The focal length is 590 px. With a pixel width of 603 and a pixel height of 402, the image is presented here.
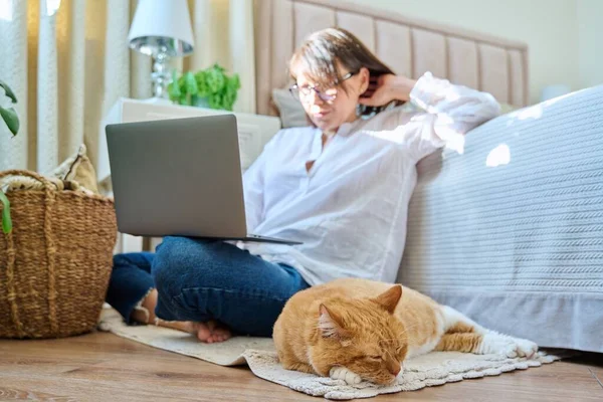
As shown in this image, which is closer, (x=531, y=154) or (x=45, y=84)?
(x=531, y=154)

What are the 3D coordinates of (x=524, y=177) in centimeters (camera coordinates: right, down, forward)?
(48, -5, 126)

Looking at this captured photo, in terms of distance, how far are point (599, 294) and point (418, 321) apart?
0.33 metres

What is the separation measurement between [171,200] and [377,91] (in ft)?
2.25

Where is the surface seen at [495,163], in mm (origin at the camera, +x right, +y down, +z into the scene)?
(445, -86, 1348)

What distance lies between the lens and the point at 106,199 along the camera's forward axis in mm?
1581

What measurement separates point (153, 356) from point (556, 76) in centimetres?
308

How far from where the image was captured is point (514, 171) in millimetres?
1288

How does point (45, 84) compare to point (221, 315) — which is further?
point (45, 84)

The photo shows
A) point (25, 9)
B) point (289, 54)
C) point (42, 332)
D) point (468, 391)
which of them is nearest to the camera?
point (468, 391)

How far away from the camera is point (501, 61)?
9.90ft

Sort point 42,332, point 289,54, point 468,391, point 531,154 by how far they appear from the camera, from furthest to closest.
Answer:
point 289,54, point 42,332, point 531,154, point 468,391

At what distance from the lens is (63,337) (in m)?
1.52

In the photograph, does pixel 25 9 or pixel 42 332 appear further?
pixel 25 9

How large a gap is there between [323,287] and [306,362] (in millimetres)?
172

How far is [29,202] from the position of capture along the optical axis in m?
1.44

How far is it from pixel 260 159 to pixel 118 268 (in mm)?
549

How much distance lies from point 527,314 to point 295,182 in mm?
683

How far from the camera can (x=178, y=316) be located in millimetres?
1359

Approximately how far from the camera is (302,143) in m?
1.71

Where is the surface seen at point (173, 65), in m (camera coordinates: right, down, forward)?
(-0.53, -0.56, 2.42)

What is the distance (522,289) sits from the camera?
4.05ft

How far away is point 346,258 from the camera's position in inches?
57.4
